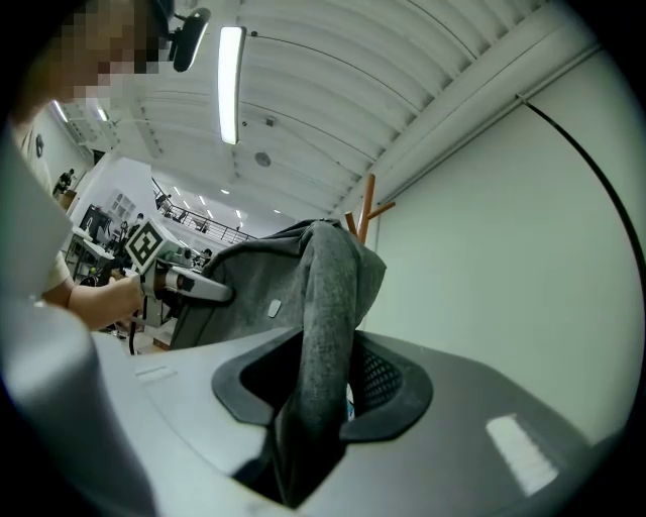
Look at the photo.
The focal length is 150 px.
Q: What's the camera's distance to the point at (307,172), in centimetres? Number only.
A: 197.5
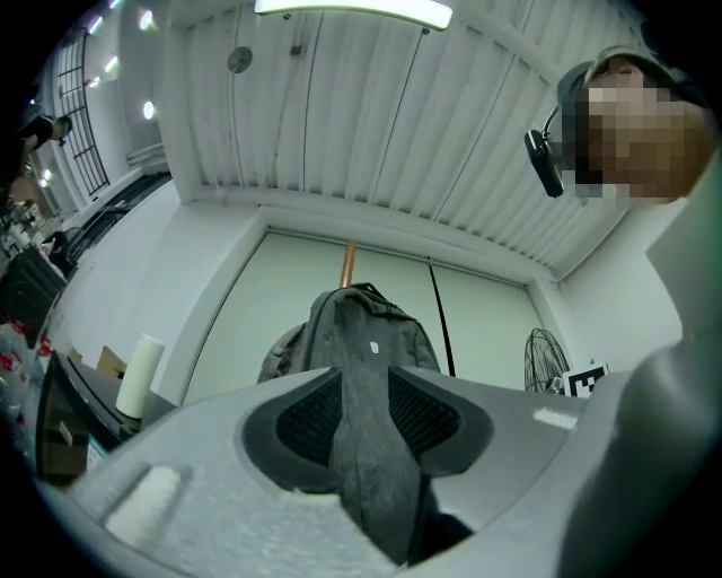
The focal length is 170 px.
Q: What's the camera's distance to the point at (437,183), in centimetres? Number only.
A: 142.3
